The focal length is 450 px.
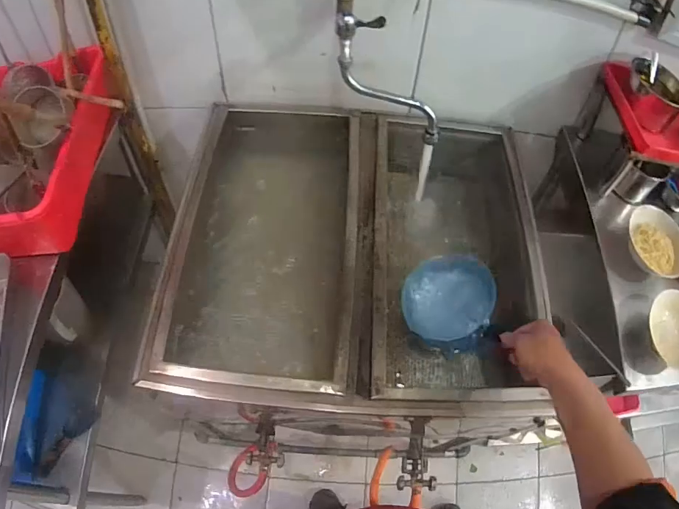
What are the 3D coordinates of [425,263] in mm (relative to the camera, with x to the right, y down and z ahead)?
(152, 17, 791)

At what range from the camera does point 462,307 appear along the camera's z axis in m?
0.751

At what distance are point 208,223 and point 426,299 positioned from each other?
40.2 centimetres

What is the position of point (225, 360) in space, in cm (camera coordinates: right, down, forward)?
(-17.3, 16.4, 66.9)

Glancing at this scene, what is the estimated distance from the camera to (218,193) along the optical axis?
0.807 m

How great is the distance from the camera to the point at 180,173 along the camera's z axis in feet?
3.697

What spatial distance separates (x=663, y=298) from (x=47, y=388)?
1258mm

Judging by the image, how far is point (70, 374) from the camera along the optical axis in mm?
883

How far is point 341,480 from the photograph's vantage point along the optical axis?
1276 mm

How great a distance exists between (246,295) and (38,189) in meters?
0.373

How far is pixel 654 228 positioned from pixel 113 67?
1128mm

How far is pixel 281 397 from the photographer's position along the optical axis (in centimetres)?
62.2

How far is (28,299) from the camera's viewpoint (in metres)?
0.609

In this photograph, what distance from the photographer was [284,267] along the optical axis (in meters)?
0.746

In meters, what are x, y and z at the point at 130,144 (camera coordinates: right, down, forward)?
(-0.483, -0.255, 0.948)

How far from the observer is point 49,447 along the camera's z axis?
2.486ft

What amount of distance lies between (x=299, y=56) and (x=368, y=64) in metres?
0.137

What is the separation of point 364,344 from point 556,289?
51.9 centimetres
